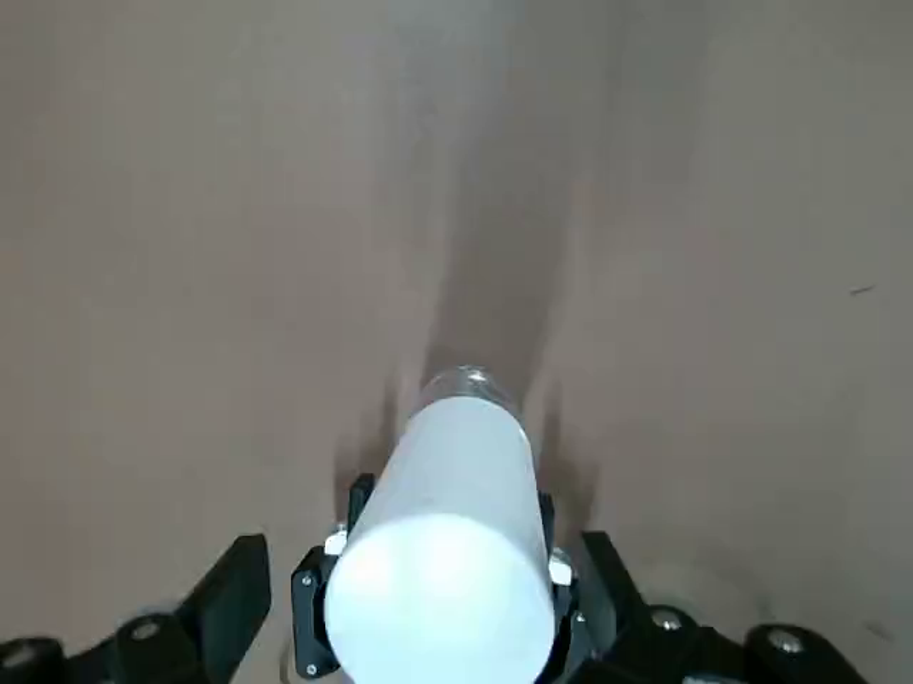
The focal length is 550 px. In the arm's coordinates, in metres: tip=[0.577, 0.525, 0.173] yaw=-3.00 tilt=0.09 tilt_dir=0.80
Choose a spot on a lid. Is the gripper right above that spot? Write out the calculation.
Lid: pixel (442, 569)
Spot straight below the gripper: (428, 537)
Offset right in the image ≈ 0.006 m
Offset up in the image ≈ 0.004 m
Image right, in the arm's axes = (cos(yaw), sin(yaw)) = (cos(-3.00), sin(-3.00)) = (-0.990, -0.141)
Image up, in the arm's axes = (-sin(yaw), cos(yaw)) = (0.141, -0.990)
Move = offset right · image right + offset up · image up = 0.006 · (-0.990, -0.141) + 0.004 · (0.141, -0.990) = (-0.005, -0.005) m
Target = tip + move = (0.577, 0.525) + (-0.005, -0.005) = (0.572, 0.520) m
Distance to move = √((-0.005)² + (-0.005)²) = 0.007 m
Lined up (within 0.02 m)? 0.007 < 0.02, so yes
